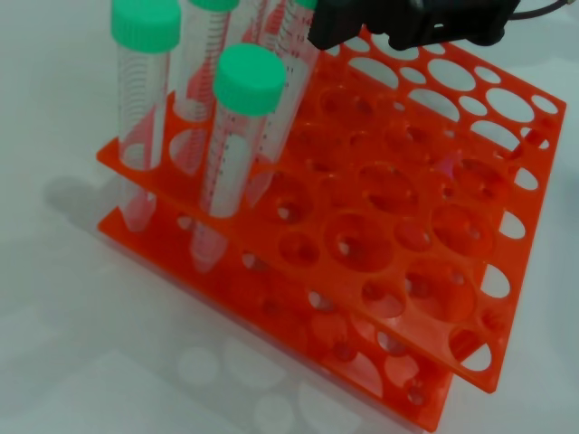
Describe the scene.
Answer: A bright red plastic rack with round holes sits on a pale surface. Several clear tubes with green caps stand together at one end of it. Part of a dark object, likely the gripper, reaches in at the top edge.
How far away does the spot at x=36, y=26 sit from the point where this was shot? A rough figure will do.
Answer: Approximately 30cm.
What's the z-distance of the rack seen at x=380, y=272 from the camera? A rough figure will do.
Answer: Approximately 19cm.
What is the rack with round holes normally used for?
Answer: Holding tubes upright
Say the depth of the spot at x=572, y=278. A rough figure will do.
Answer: Approximately 30cm.
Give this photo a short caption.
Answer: Green-capped tubes in a red rack
